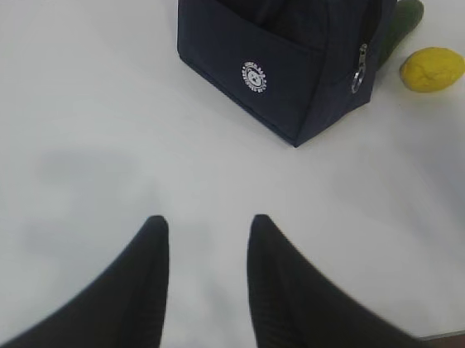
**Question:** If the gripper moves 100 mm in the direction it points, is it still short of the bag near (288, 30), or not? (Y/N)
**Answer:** Y.

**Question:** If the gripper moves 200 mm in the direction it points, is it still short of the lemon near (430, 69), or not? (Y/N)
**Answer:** Y.

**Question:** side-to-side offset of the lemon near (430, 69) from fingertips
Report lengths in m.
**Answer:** right by 0.252

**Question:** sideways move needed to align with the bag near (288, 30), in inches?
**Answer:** right by 2.9

